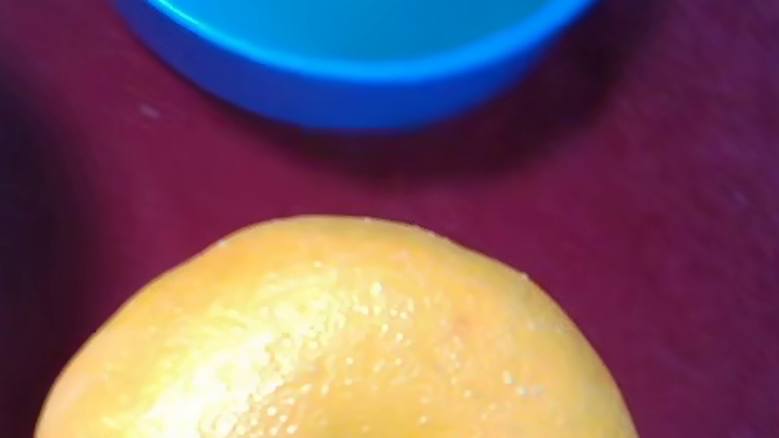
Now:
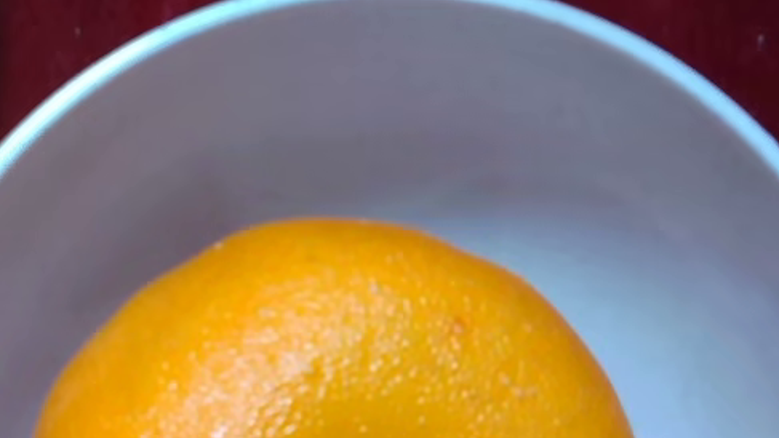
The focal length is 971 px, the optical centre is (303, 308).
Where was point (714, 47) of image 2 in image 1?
out of view
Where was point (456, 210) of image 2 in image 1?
out of view
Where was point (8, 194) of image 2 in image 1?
out of view
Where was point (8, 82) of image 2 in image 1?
out of view
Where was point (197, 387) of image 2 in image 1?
moved
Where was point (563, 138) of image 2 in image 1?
out of view
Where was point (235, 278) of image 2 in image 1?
moved
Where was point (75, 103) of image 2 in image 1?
out of view
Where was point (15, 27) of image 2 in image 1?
out of view
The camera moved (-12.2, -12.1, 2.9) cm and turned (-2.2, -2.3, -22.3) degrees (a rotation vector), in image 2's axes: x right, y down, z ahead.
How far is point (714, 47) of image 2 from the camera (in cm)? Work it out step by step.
Match in image 1: out of view, so can't triangulate
Depth by eye ~ 22.2 cm
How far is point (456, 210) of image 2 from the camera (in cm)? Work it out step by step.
Match in image 1: out of view, so can't triangulate
Depth by eye ~ 18.9 cm
